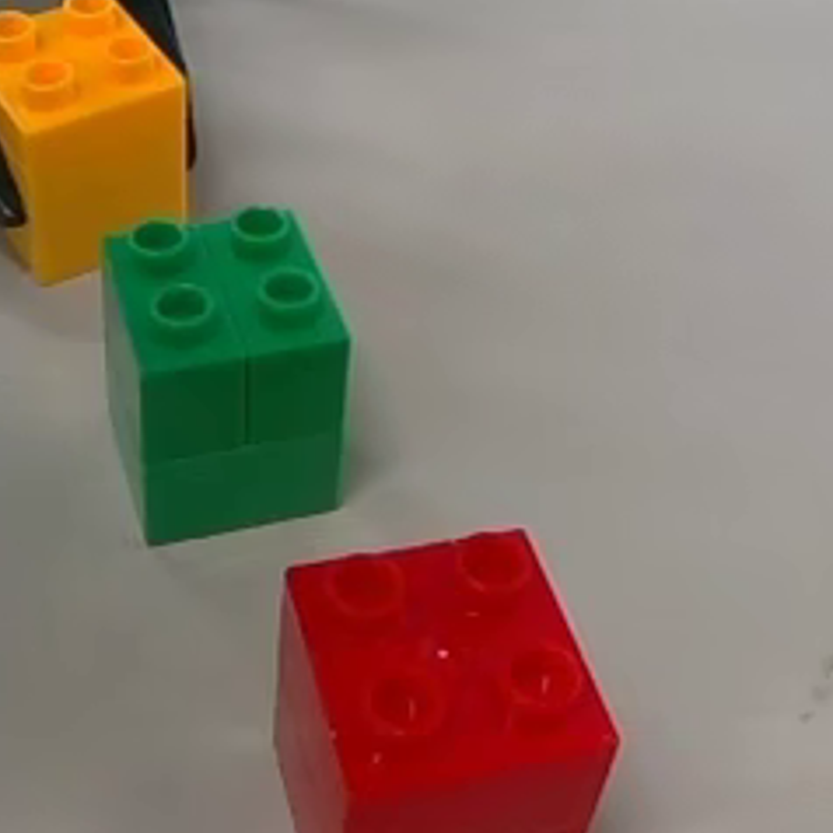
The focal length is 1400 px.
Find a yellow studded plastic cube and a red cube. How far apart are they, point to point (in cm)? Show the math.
Yellow studded plastic cube: at (82, 92), depth: about 22.8 cm
Red cube: at (439, 715), depth: about 14.2 cm
Difference in the image plane: about 9.0 cm
Depth difference = 22.8 - 14.2 = 8.6 cm
Distance = sqrt(difference in the image plane^2 + depth difference^2) = sqrt(9.0^2 + 8.6^2) = 12.4 cm
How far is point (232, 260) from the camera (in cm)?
20.0
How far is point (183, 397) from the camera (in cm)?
18.6
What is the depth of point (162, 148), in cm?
23.7
